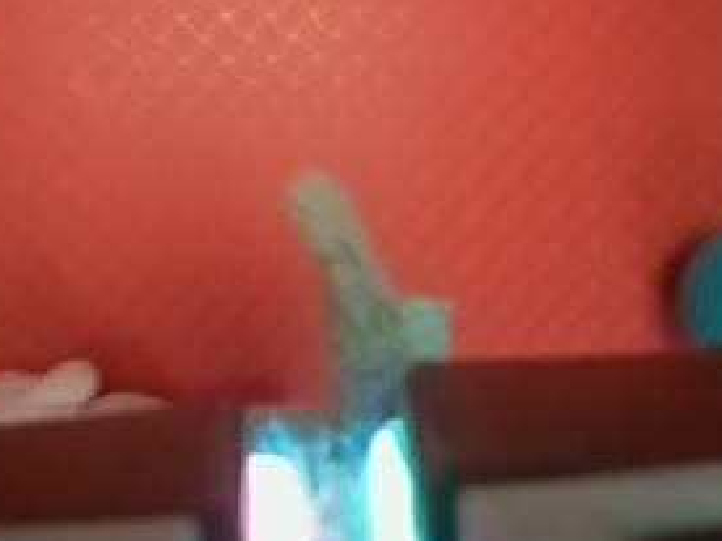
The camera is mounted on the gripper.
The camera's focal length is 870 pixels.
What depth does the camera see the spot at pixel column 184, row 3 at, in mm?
Approx. 216mm
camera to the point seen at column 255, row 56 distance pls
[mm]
Approx. 221mm
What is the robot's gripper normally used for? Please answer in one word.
Grasping
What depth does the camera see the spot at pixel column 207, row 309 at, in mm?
Approx. 233mm
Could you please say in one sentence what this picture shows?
A blurry close-up shows a long, greenish-grey object between two dark gripper jaws, over a red textured surface.
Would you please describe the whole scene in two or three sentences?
The view looks past two dark gripper jaws towards a red surface with a fine criss-cross texture, and a slim, greenish-grey object extends up from the gap between them. Bright bluish-white light shines in that gap, and part of a rounded teal object is visible at the right edge. What look like pale fingertips appear at the lower left, and the image is quite blurry.
